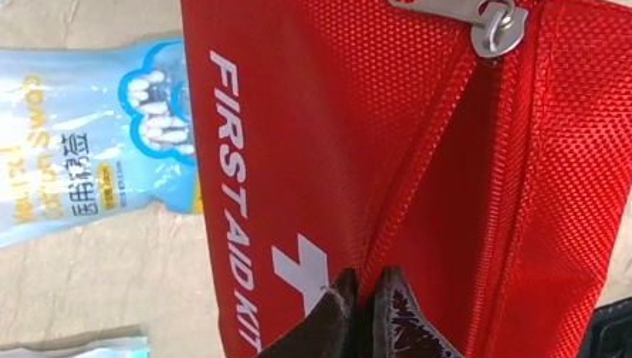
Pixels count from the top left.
Measured from the camera, the closer of point x=459, y=13 and point x=156, y=159 is point x=459, y=13.
The depth of point x=615, y=148 is 10.9cm.
The z-distance from the camera to point x=325, y=333 is 10.1cm.
The range from the camera to point x=156, y=338 is 34.9cm.
